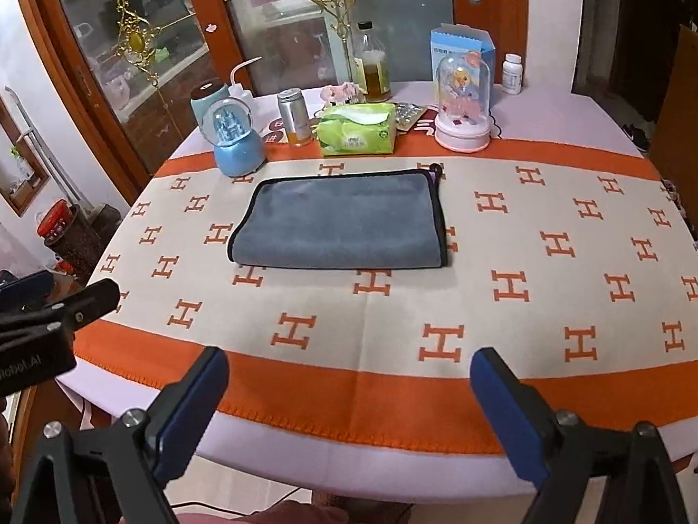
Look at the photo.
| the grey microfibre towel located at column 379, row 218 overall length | 30.2 centimeters. |
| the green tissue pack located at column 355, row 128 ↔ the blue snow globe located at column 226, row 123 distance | 24.3 centimeters. |
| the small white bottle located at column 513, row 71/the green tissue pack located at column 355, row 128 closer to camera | The green tissue pack. |
